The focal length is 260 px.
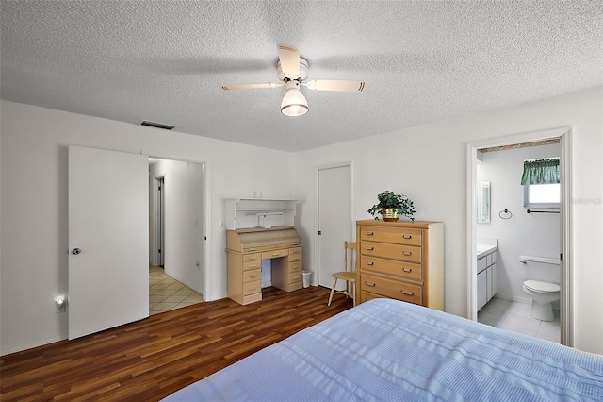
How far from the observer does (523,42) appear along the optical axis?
5.34 ft

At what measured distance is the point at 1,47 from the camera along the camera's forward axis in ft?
5.49

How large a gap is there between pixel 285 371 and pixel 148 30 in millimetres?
1963

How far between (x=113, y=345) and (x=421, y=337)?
2953 mm

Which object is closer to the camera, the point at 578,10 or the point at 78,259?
the point at 578,10

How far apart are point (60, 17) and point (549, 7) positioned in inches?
100

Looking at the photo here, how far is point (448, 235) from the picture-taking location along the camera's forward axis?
3.13m

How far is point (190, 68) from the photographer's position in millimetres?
1947

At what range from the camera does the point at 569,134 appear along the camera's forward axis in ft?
7.77

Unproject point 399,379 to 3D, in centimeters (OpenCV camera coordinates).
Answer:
(44, 79, 117)

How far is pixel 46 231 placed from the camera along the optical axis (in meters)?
2.79

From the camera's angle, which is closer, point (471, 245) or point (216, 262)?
point (471, 245)

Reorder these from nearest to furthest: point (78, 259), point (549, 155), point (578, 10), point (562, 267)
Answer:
point (578, 10) → point (562, 267) → point (78, 259) → point (549, 155)

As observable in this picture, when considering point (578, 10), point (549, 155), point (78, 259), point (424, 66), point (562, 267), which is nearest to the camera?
point (578, 10)

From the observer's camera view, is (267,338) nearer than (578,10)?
No

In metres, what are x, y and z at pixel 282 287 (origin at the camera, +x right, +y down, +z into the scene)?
(-0.33, 1.48, 4.52)

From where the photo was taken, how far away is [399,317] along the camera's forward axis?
178 centimetres

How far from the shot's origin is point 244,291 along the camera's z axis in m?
3.81

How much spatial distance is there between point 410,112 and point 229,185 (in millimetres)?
2798

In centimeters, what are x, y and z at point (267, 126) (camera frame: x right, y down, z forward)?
(-45, -96, 342)

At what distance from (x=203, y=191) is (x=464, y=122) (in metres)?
3.55

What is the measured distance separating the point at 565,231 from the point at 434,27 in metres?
2.24

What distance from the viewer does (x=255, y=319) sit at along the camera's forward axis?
3301 mm
